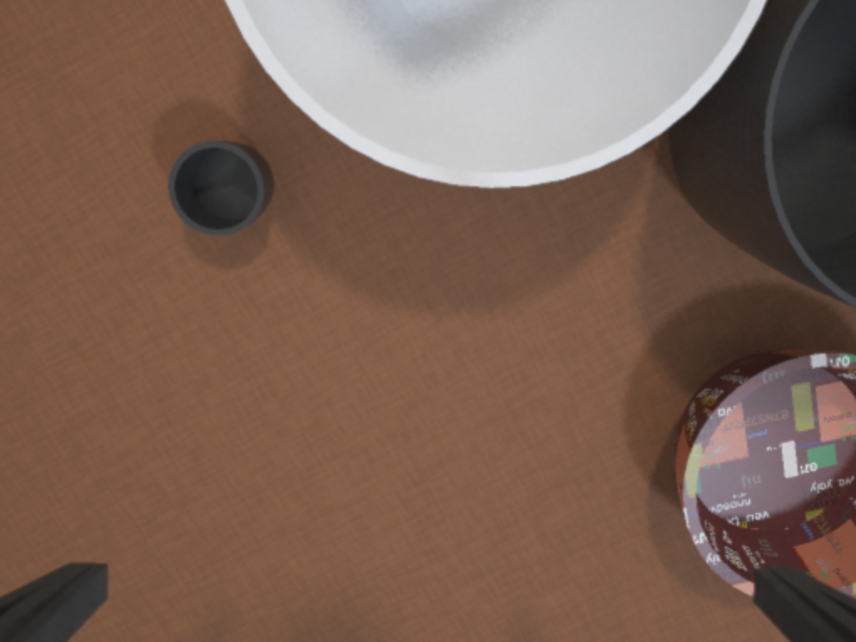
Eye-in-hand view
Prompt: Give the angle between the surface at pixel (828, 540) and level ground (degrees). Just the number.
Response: 73

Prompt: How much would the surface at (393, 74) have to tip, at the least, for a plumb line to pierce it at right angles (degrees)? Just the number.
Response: 55

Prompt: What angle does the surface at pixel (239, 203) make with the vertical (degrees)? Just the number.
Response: 90

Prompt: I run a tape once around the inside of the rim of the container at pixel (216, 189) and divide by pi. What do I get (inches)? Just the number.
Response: 1.1

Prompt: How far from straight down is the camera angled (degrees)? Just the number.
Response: 15

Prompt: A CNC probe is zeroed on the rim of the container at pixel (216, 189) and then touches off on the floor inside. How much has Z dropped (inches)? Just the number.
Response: 0.9

